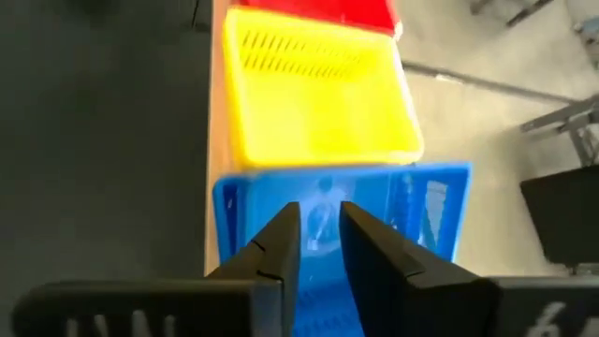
1. Does the blue basket at 421,201 appear on the right-hand side relative to the gripper?
Yes.
2. fingertips to the blue basket at 421,201, forward component along the gripper's axis only? A rough figure will do. Don't use digits.
One hundred fifteen millimetres.
